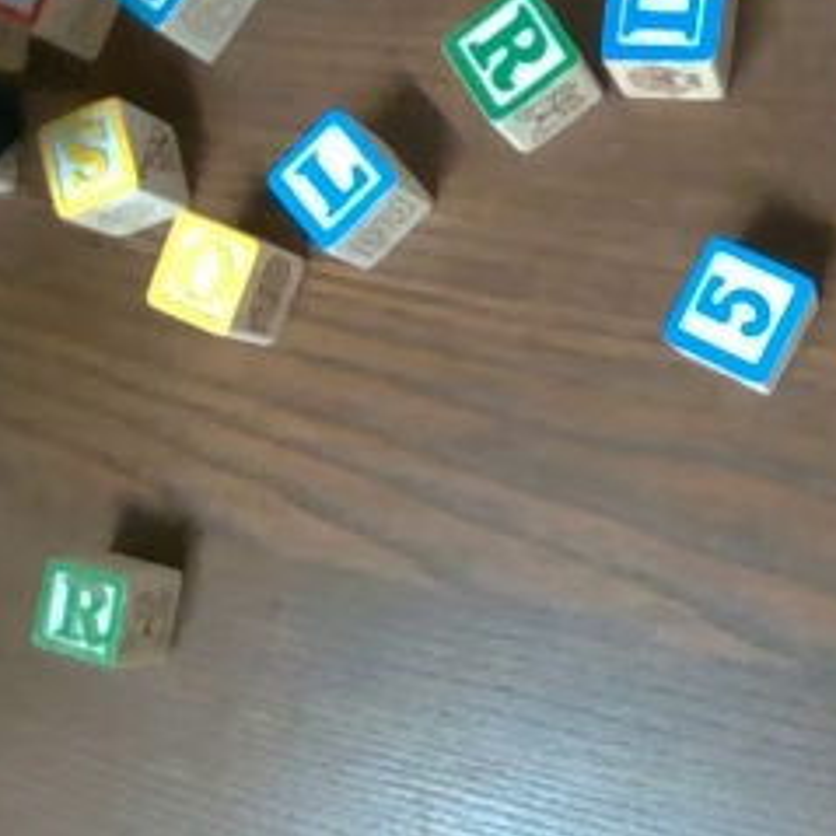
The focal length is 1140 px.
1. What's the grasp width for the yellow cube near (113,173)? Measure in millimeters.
About 41 millimeters.
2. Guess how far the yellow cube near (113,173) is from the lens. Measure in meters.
The camera is 0.342 meters from the yellow cube near (113,173).
